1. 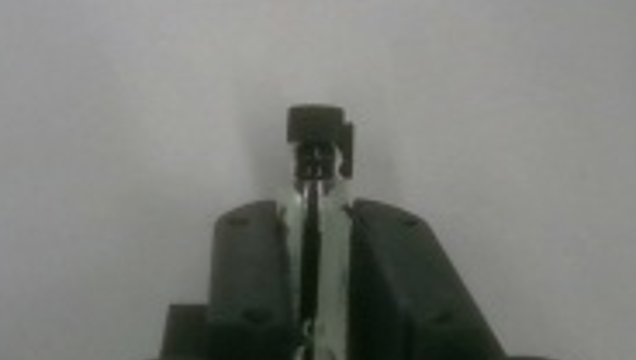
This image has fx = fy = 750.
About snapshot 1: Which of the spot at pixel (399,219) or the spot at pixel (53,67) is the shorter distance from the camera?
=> the spot at pixel (399,219)
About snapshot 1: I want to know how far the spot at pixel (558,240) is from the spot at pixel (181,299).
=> around 6.2 centimeters
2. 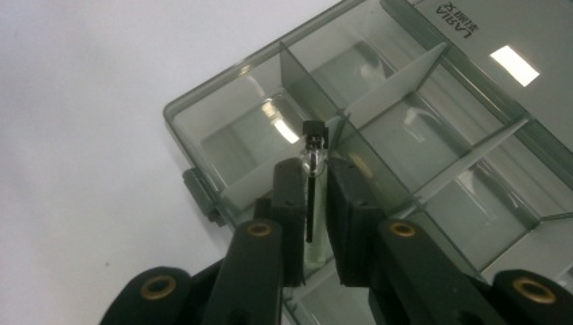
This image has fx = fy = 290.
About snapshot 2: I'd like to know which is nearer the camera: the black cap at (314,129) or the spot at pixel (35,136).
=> the black cap at (314,129)
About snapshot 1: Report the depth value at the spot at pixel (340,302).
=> around 9.1 centimeters
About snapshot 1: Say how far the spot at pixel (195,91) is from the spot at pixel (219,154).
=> around 1.1 centimeters
